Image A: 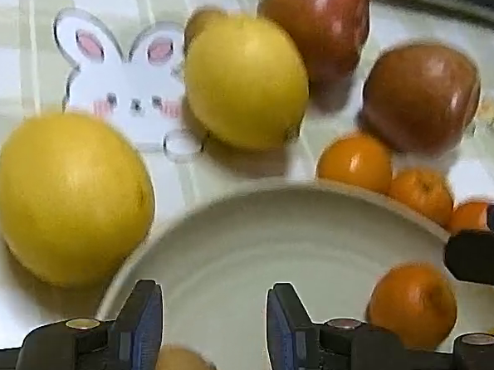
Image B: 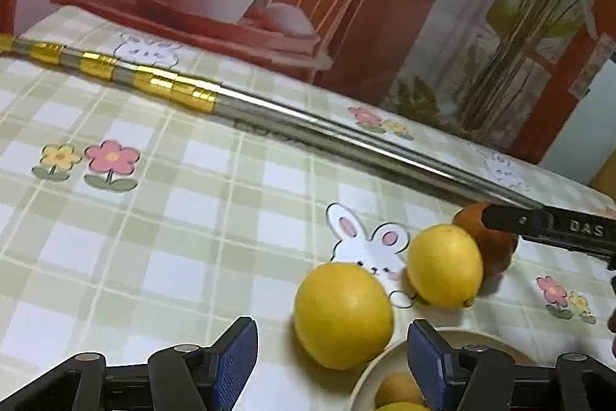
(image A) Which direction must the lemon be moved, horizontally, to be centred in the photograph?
Right
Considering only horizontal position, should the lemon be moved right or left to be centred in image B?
Left
